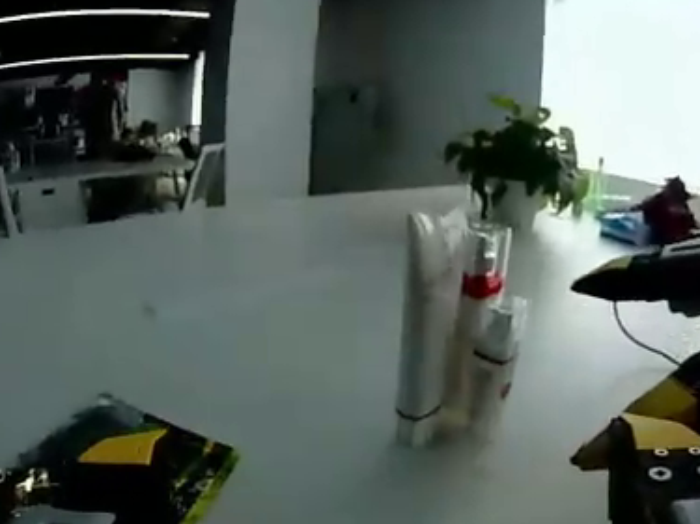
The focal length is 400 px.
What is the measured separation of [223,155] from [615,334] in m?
2.691

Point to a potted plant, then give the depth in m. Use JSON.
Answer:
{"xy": [518, 155], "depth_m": 0.892}

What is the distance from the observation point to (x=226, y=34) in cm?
242.7

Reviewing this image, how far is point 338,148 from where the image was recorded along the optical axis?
142.09 inches

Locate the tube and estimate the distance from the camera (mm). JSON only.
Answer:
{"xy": [420, 329], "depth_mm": 246}

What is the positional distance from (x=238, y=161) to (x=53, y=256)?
7.211 feet

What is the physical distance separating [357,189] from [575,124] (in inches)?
78.75

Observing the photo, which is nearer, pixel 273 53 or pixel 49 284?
pixel 49 284

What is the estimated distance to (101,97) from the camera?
3.297 metres

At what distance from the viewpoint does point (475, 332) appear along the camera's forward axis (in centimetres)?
27.1

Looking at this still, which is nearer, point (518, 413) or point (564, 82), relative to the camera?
point (518, 413)

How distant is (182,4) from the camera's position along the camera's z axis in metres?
3.742

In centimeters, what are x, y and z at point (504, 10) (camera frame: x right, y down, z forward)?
(103.9, -174.9, 218.6)

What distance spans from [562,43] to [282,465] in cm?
267.7

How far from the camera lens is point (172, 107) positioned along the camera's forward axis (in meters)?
4.679

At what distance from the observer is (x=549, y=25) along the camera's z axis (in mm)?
1994

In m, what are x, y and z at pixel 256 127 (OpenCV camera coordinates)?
(-0.695, -0.967, 2.719)

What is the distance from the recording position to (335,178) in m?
3.722

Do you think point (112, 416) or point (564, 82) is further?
point (564, 82)
